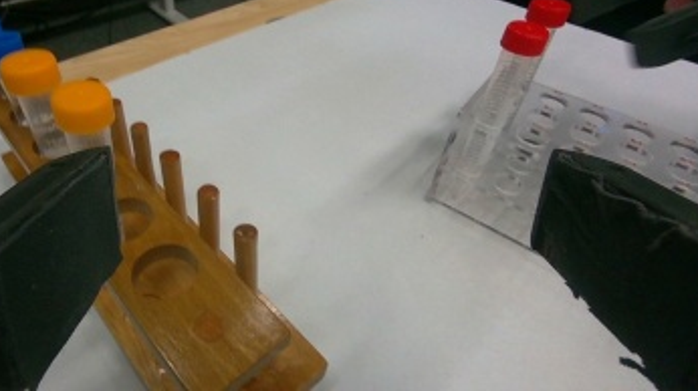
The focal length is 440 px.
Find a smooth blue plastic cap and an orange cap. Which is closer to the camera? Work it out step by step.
Smooth blue plastic cap: at (1, 43), depth ≈ 19.1 cm
Orange cap: at (81, 99), depth ≈ 15.8 cm
Comparison: 15.8 < 19.1
Answer: orange cap
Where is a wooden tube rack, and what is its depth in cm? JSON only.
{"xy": [204, 335], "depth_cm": 13.6}
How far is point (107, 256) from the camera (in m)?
0.084
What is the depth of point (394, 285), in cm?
24.9
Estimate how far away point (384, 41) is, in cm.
47.7
